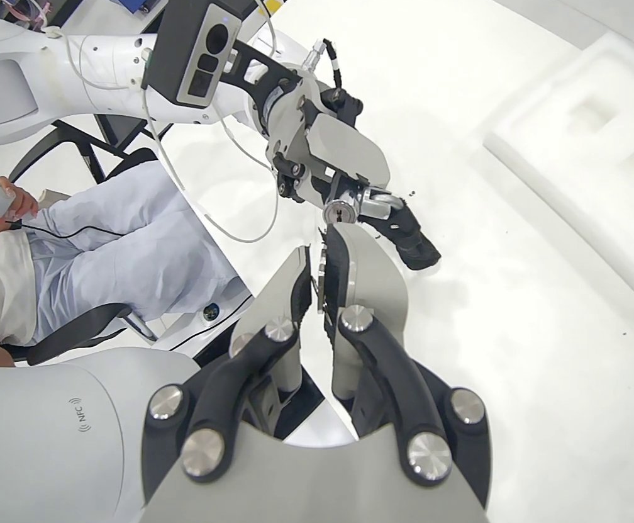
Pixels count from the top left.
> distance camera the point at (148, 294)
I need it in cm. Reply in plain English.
The z-distance from the camera to the point at (148, 294) is 67.0 centimetres.
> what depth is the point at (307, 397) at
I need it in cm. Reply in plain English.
Measured from the camera, the point at (307, 397) is 68.7 centimetres away.
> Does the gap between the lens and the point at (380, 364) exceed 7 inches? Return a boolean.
false
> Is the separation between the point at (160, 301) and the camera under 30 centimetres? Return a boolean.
false
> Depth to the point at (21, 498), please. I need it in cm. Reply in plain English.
The z-distance from the camera to the point at (21, 498) is 23.4 centimetres.
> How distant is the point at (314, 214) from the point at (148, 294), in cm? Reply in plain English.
The segment joining the point at (148, 294) and the point at (314, 214) has a length of 43.9 centimetres.
